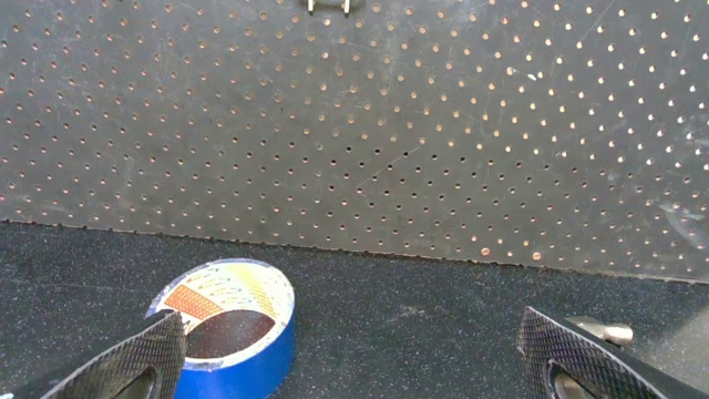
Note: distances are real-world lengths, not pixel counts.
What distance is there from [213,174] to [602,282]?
1.272 feet

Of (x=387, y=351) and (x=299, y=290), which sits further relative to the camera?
(x=299, y=290)

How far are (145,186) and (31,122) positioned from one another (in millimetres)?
111

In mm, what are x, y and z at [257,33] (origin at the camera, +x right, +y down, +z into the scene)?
(-77, -137, 293)

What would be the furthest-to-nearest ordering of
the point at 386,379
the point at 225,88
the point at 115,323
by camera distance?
the point at 225,88
the point at 115,323
the point at 386,379

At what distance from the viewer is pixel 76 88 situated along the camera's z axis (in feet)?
1.037

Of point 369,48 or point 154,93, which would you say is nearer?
point 369,48

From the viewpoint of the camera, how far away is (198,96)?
0.314 m

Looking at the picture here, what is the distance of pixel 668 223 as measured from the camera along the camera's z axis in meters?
0.340

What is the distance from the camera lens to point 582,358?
73 mm

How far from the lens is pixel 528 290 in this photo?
0.332 meters

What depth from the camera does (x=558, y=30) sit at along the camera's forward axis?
0.285m

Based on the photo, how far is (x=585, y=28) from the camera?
28.4cm

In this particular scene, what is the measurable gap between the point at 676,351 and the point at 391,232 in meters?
0.244

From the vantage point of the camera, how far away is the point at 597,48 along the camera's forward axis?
289mm

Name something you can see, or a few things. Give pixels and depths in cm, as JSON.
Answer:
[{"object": "tape roll", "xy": [227, 323], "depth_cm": 27.9}]

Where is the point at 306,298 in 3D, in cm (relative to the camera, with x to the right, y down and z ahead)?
(-3.9, 8.1, 30.7)

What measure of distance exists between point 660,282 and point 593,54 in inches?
9.33
